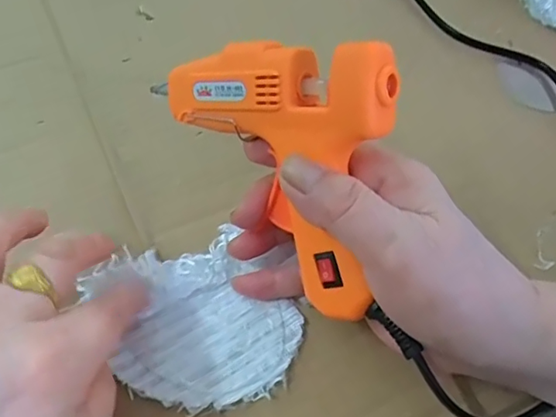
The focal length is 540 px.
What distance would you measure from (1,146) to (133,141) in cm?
7.4

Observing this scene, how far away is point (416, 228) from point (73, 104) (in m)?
0.225

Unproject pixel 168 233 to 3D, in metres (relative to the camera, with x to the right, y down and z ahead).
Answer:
(-0.057, 0.013, 0.281)

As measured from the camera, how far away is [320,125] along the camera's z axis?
21.3cm

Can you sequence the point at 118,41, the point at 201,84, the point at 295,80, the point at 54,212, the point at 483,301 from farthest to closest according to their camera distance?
the point at 118,41 > the point at 54,212 > the point at 201,84 > the point at 295,80 > the point at 483,301

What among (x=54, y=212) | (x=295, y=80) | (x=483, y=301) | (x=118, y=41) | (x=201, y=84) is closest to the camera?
(x=483, y=301)

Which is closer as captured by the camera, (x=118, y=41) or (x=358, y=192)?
(x=358, y=192)

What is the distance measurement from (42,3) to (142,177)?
16.0cm

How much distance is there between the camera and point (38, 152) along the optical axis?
1.010ft

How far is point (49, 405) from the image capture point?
0.178 meters

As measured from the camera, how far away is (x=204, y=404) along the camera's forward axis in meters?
0.237

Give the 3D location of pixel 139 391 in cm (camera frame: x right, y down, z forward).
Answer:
(-6.1, 8.0, 23.9)

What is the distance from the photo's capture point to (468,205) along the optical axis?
33.3 cm

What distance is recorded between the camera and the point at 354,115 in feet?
0.664

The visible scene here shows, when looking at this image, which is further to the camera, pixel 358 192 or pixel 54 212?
pixel 54 212

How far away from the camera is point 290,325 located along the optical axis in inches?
10.15

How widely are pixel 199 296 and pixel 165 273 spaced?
0.020 m

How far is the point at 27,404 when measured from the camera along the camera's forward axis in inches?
6.84

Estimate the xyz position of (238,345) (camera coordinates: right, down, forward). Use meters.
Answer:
(-0.018, 0.064, 0.253)

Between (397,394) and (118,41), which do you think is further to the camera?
(118,41)

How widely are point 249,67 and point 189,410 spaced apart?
0.149 m

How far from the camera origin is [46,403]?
177 mm

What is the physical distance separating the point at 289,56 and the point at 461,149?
0.532ft
